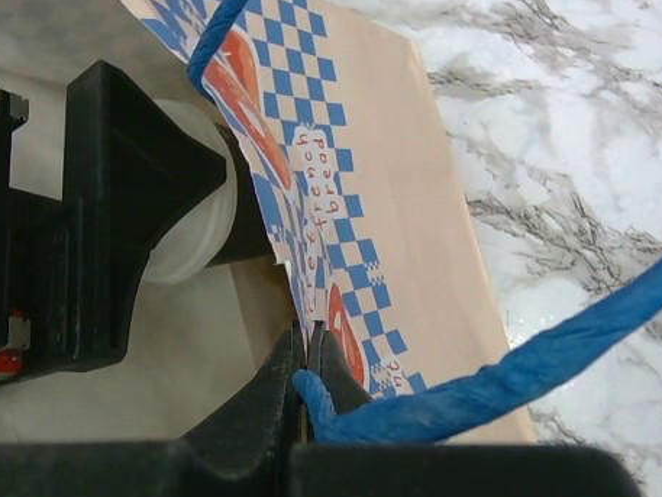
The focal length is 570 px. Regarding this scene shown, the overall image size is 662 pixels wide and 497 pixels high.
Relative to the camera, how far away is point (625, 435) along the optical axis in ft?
1.302

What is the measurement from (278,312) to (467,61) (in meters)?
0.249

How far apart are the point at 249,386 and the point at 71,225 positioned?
0.099 metres

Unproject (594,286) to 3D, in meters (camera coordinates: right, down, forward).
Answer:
(0.195, 0.028, 0.416)

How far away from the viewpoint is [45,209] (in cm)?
19.1

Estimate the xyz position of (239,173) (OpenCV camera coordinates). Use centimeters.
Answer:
(-4.6, -3.7, 28.6)

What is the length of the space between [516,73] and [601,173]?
10.2cm

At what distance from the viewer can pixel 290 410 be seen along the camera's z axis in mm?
94

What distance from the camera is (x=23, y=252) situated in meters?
0.184

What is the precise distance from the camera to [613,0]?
1.478 feet

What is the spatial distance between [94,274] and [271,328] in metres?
0.227

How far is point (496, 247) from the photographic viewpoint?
42.9 centimetres

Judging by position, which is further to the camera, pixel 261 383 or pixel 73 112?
pixel 73 112

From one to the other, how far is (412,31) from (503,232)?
180mm

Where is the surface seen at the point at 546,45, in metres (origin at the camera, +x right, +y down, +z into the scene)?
(0.170, -0.160, 0.450)

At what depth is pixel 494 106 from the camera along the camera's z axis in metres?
0.447

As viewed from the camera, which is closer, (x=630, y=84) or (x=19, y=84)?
(x=19, y=84)

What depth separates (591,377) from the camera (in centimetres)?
40.6

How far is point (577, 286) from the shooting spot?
1.370 feet

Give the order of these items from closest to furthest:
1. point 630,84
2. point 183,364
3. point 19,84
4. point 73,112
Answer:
1. point 73,112
2. point 19,84
3. point 183,364
4. point 630,84

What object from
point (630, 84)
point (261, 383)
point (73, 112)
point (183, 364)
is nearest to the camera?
point (261, 383)

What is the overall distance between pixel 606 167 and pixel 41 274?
39.8 centimetres

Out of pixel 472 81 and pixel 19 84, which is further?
pixel 472 81
